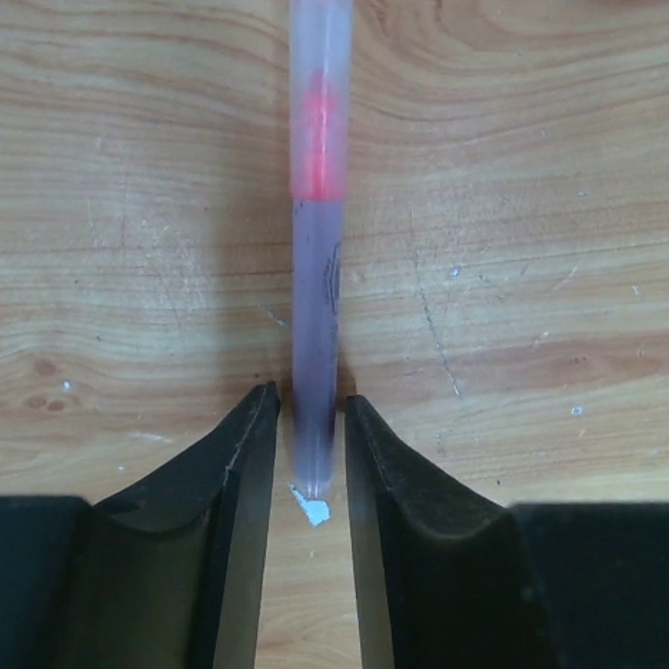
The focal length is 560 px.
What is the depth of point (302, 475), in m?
0.158
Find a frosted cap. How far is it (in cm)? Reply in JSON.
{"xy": [320, 17], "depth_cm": 11.6}
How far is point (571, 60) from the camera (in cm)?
12.3
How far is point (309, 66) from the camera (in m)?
0.119
